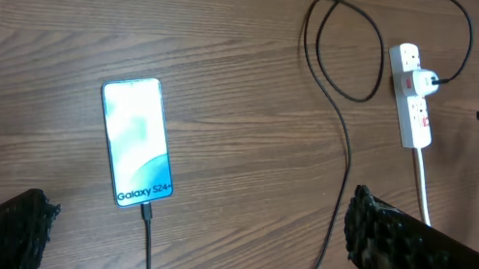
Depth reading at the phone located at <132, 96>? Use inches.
16.1 inches
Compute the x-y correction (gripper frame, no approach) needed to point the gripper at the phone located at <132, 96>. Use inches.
3.6 inches to the left, 4.2 inches down
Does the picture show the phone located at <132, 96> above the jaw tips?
yes
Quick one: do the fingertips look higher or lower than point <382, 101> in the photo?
lower
